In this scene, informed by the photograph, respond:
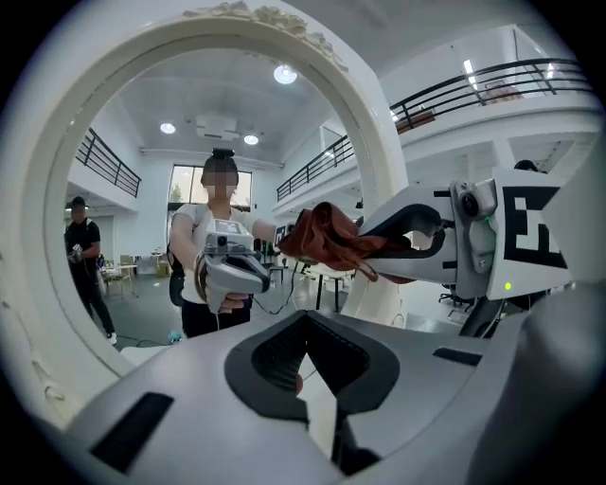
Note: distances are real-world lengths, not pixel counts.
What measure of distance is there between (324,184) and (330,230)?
383.9 centimetres

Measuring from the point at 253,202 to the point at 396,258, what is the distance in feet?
23.27

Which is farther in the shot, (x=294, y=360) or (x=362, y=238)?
(x=362, y=238)

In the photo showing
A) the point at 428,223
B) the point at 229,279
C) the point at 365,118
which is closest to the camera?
the point at 428,223

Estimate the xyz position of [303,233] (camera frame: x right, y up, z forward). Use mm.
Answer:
(-1, 7, 149)

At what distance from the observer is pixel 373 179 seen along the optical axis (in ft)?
0.77

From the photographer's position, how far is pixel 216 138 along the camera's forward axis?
4.31 meters

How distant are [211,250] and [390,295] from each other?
30.7cm

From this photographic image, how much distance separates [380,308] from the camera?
20.4 cm

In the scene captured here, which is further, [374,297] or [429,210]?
[374,297]

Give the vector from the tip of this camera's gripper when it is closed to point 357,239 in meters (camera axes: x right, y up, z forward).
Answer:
(0.043, 0.055, 0.021)

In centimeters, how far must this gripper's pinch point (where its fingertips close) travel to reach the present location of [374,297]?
15.0

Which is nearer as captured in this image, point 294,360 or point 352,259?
point 294,360

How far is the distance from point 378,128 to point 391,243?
8.86 inches

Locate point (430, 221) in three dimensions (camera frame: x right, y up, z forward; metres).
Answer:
(0.127, 0.020, 0.116)

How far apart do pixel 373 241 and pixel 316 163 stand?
4964 millimetres

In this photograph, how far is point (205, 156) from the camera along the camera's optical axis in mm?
4903

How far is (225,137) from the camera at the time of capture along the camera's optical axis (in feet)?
14.53

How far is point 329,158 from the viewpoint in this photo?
152.47 inches

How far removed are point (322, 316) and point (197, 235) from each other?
721 millimetres

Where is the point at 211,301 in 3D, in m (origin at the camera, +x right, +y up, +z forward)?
(-0.139, -0.092, 0.183)

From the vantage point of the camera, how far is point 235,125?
391.5cm

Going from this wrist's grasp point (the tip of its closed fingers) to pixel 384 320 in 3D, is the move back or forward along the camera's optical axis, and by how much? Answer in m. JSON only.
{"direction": "forward", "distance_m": 0.105}

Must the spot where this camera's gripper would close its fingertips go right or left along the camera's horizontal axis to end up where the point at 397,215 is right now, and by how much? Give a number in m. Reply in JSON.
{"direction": "right", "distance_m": 0.084}

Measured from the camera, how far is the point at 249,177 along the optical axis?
6.27m

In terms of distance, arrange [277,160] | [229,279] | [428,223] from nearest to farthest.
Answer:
[428,223], [229,279], [277,160]

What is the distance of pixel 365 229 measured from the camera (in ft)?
0.48
